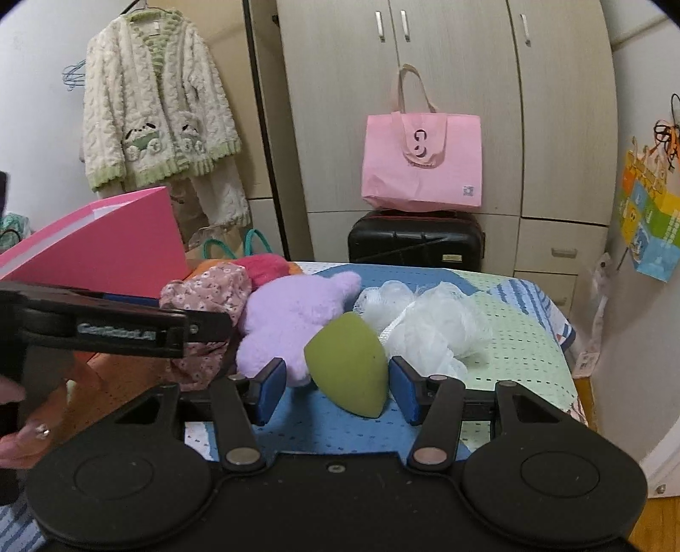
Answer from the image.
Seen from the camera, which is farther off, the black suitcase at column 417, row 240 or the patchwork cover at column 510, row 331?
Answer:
black suitcase
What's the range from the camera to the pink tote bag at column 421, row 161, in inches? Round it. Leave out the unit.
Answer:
29
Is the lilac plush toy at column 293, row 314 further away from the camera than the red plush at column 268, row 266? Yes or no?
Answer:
No
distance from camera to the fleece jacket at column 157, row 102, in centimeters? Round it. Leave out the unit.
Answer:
74
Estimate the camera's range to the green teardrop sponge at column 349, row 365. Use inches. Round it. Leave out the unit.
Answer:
5
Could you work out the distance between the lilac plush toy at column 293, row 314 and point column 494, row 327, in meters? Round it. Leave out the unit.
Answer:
0.14
